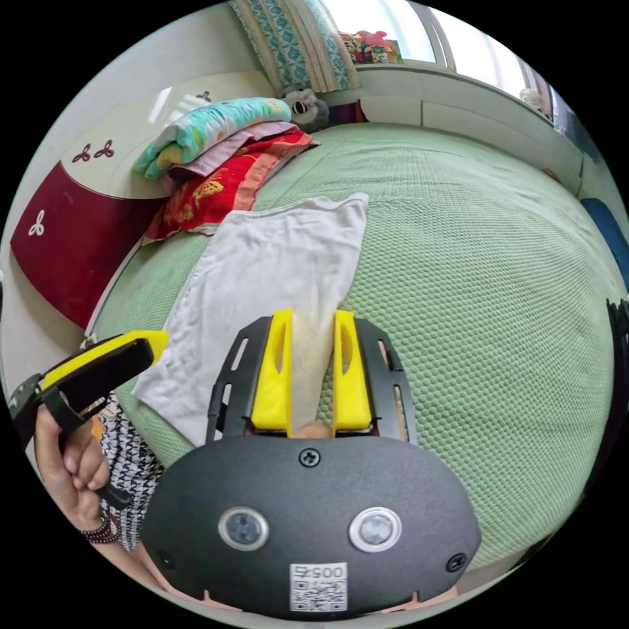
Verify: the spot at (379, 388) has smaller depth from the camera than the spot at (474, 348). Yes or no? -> yes
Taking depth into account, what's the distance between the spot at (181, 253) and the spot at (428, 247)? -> Looks like 50.0 cm.
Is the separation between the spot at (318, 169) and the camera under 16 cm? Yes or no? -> no
